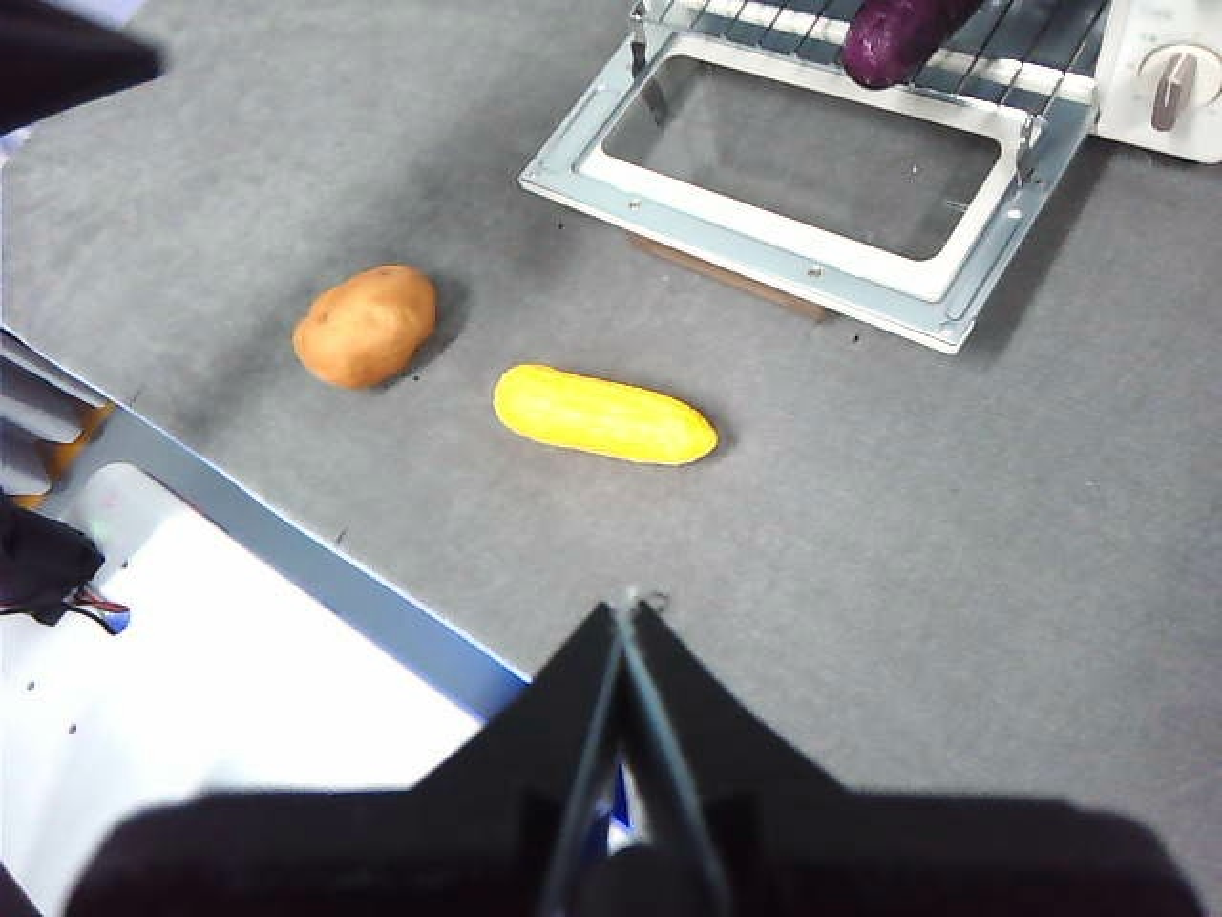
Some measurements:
> Sliding the camera sideways to centre the eggplant, which way should it move, left or right?
A. right
B. left
A.
> If the eggplant were nudged slightly to the right from the camera's view, would the eggplant and the yellow corn cob end up further apart or closer together?
A. closer together
B. further apart
B.
